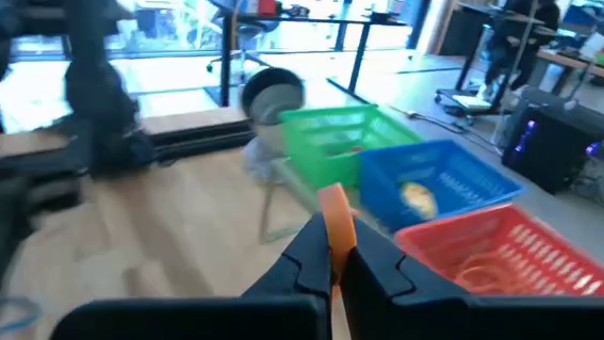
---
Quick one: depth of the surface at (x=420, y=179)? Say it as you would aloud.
Forty-three centimetres.

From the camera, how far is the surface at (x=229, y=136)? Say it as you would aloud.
Seventy-two centimetres.

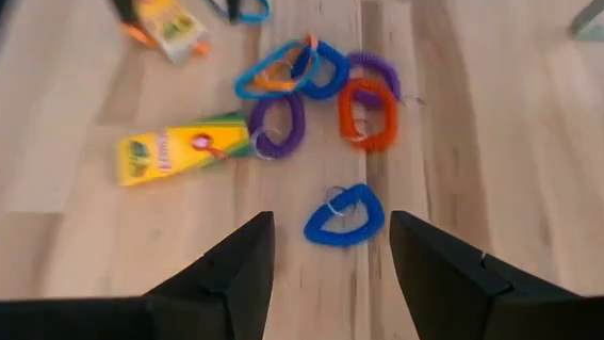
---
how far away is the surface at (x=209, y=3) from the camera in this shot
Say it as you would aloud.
Thirty-one centimetres.

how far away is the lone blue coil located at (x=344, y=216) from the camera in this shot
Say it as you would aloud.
Twenty-five centimetres.

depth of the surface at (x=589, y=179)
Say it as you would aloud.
Twenty-five centimetres.

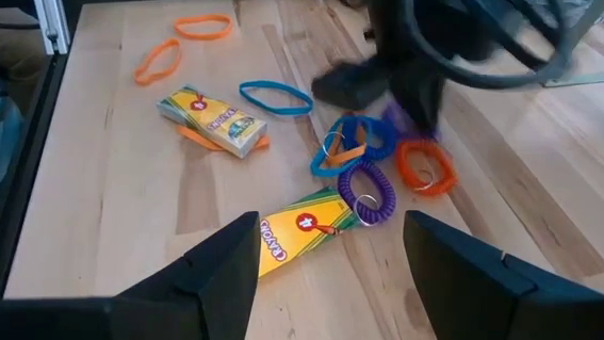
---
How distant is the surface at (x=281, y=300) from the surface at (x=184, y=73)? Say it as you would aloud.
Twenty-five centimetres.

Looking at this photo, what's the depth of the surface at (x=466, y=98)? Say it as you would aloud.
Thirty-six centimetres.

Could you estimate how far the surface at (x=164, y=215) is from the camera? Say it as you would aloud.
Twenty-five centimetres.

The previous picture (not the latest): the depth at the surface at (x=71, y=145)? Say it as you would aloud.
Twenty-seven centimetres.

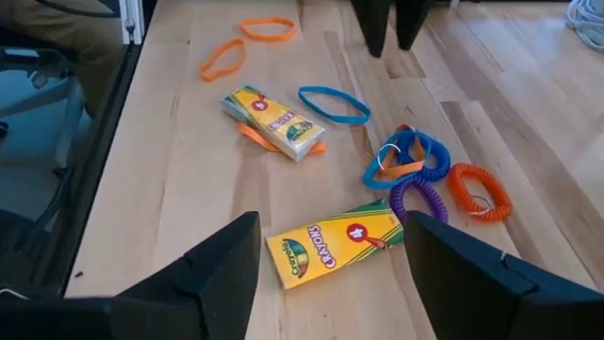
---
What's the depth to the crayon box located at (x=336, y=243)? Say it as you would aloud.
Twenty-four centimetres.

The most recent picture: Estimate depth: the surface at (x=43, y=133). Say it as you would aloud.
One hundred thirty-six centimetres.

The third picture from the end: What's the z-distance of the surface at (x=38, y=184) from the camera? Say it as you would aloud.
Twenty-six centimetres.

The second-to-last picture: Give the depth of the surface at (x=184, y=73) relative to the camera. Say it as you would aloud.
Thirty-six centimetres.

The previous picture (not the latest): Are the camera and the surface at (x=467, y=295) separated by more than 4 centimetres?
Yes.

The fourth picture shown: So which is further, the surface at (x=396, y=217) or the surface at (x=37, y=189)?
The surface at (x=37, y=189).

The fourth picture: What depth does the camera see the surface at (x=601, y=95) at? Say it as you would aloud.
Thirty-eight centimetres.

